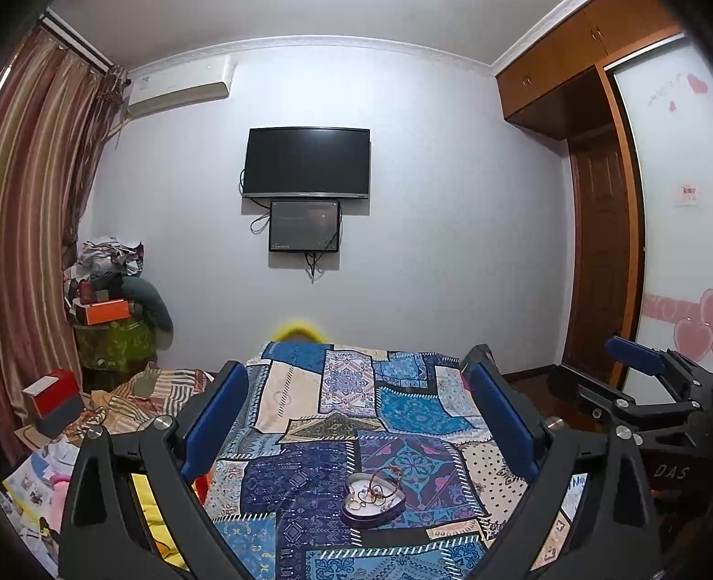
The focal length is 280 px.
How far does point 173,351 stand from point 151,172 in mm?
1239

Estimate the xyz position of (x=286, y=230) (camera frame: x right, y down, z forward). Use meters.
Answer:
(-0.390, -0.331, 1.505)

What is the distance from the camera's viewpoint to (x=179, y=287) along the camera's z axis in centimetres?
153.3

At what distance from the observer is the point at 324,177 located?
1.490 m

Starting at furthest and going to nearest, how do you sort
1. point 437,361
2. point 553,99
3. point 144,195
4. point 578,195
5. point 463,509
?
1. point 578,195
2. point 144,195
3. point 553,99
4. point 437,361
5. point 463,509

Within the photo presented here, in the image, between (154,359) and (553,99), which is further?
(154,359)

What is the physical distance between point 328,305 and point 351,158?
0.877m

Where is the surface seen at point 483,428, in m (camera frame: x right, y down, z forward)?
(0.343, 0.377, 0.636)

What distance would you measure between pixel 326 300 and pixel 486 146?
1555 mm

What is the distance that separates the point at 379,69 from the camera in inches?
59.02

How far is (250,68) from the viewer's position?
54.86 inches

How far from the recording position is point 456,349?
71.47 inches

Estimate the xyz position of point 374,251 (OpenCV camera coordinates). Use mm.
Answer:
(110, -231, 1657)

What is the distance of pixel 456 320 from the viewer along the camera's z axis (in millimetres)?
1784

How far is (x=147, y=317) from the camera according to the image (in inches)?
54.24

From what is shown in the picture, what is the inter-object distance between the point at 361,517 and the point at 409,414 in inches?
19.30

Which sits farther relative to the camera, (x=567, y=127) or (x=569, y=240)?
(x=569, y=240)

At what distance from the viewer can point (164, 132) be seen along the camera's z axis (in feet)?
4.542

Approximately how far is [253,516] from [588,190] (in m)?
2.599

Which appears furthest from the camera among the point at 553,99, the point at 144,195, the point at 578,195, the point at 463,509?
the point at 578,195

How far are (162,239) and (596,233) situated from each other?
3081 millimetres

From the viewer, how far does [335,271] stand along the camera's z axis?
1.647 meters

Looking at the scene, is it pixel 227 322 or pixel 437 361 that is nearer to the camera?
pixel 437 361
